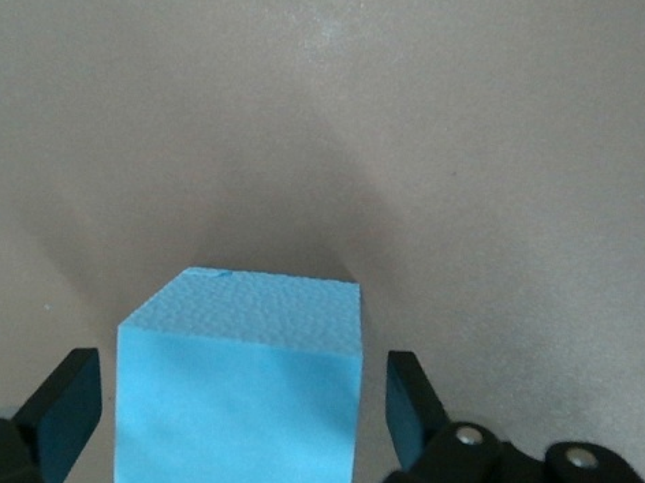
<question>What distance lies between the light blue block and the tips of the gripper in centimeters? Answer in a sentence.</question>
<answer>Distance is 4.5 cm.</answer>
